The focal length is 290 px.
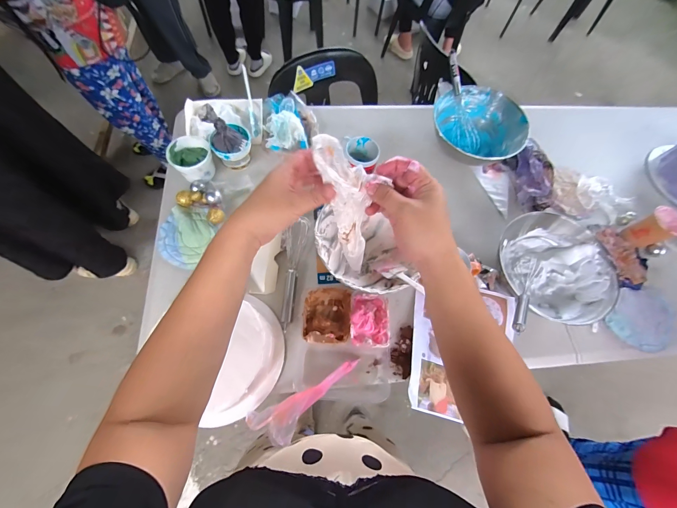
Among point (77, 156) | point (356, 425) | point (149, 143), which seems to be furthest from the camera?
point (149, 143)

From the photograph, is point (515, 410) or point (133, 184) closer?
point (515, 410)

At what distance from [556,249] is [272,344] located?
66.9cm

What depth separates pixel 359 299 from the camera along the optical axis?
2.016ft

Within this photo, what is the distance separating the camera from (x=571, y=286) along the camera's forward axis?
634 millimetres

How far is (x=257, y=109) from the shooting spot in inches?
30.45

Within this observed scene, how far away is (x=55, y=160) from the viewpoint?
0.947 meters

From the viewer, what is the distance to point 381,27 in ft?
6.943

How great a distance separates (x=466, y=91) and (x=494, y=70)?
181.4 cm

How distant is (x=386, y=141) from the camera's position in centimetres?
78.1

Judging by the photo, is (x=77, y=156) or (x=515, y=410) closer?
(x=515, y=410)

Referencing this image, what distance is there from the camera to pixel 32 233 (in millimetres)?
948

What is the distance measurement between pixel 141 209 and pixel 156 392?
1.459 meters

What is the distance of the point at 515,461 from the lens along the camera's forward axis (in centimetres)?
26.1

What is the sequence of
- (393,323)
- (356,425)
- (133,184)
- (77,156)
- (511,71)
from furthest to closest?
(511,71) → (133,184) → (77,156) → (356,425) → (393,323)

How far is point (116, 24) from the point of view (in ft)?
3.054

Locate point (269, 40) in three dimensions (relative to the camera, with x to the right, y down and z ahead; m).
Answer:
(-0.532, -1.641, 2.212)

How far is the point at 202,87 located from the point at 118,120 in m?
0.765

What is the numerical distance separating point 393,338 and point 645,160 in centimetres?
95.9

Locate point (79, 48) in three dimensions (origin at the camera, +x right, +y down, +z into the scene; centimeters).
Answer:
(-80.0, -63.3, 88.7)

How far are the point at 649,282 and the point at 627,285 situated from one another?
69 mm

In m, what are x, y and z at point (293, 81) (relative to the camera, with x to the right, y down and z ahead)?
(-0.137, -0.520, 0.867)

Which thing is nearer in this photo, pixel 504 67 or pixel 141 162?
pixel 141 162
